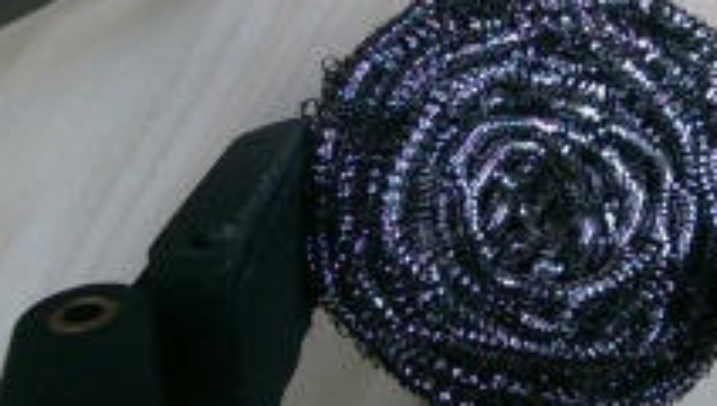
Operator: Which is nearer to us in this shot, point (x=204, y=252) or point (x=21, y=65)?
Robot: point (x=204, y=252)
Operator: So how far is point (x=187, y=235) from point (x=21, y=65)? Roughly is fine. Say it as you would aloud.
Robot: eleven centimetres
Operator: Compute the depth of point (x=674, y=99) in camera coordinates. Roughly is fine. Say it as you would aloud.
Robot: eight centimetres
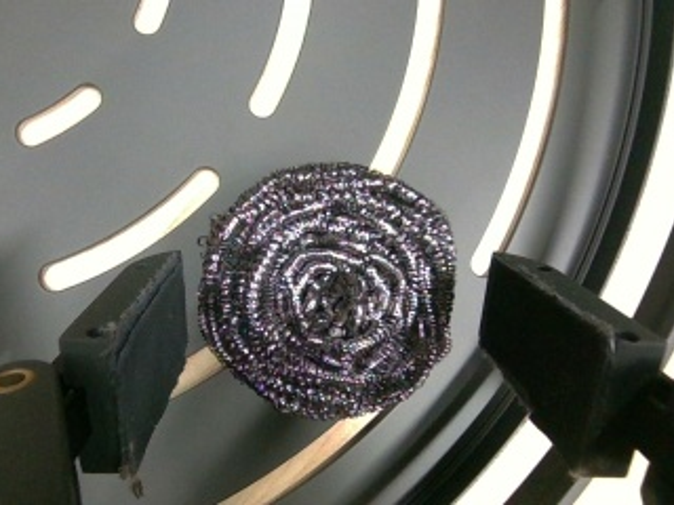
Operator: Which is nearer to us in this shot, point (x=506, y=28) or point (x=321, y=264)?
Robot: point (x=321, y=264)
Operator: So how far is point (x=502, y=421) from point (x=321, y=264)? Roughly is fine. Say it as you would aloud.
Robot: nine centimetres
Operator: Compute the depth of point (x=428, y=217) in camera coordinates. Roughly is fine. Say it as you would aloud.
Robot: ten centimetres
